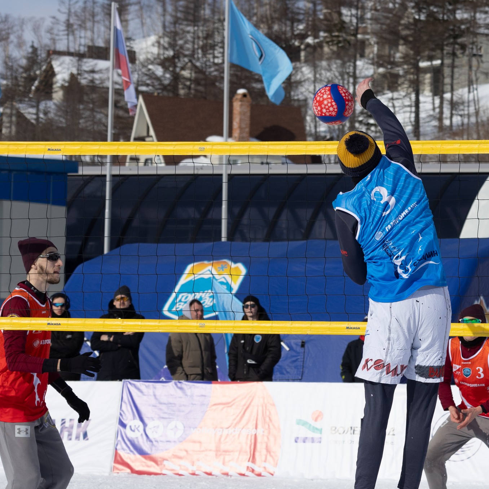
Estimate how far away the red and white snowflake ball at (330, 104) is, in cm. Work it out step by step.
Opposite edges: (312, 104), (354, 104)
Actual span ≈ 21.5 cm
Span in pixels = 354 - 312 = 42 px
Focal length ≈ 1630 px
Distance from the camera = focal length · actual span / span in pixels = 1630 · 21.5 / 42 = 834.4 cm
